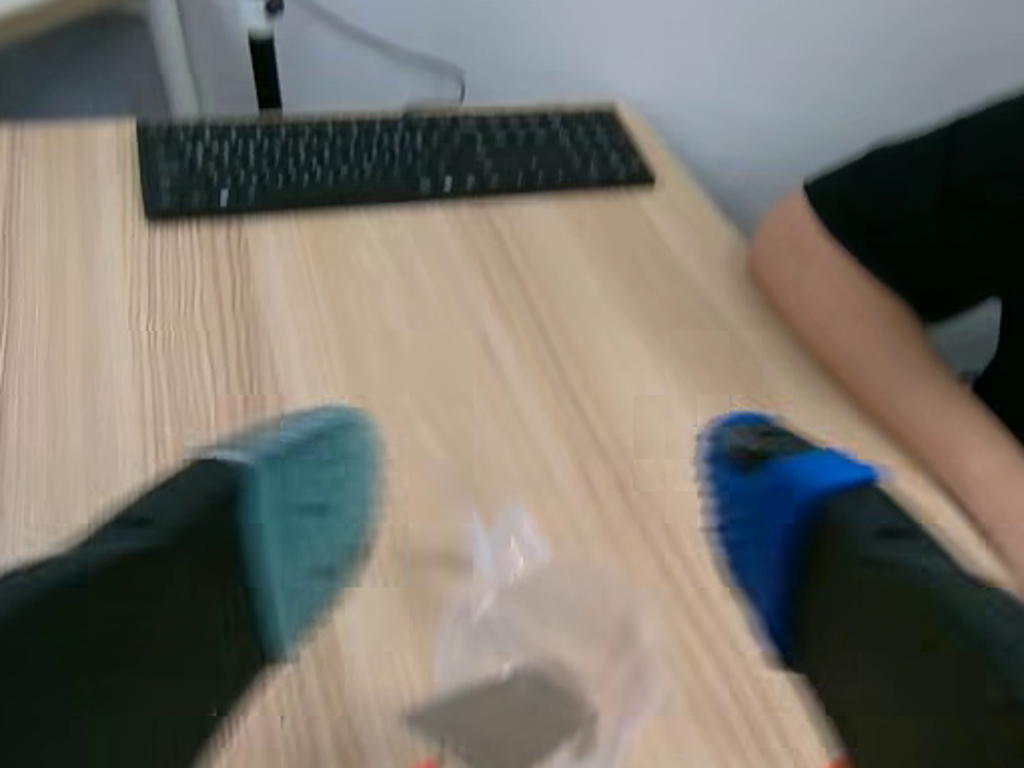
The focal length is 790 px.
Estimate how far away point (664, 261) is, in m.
0.645
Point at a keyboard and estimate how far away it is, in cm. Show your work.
Position in the image: (415, 157)
Edge pixels: (140, 171), (637, 153)
Size in pixels = sqrt((637 - 140)^2 + (171 - 153)^2) = 497 px
Real size: about 41.0 cm
Distance from the camera = focal length * real size / size in pixels = 790 * 41.0 / 497 = 65.2 cm
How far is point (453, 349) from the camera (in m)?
0.540
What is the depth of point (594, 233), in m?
0.654
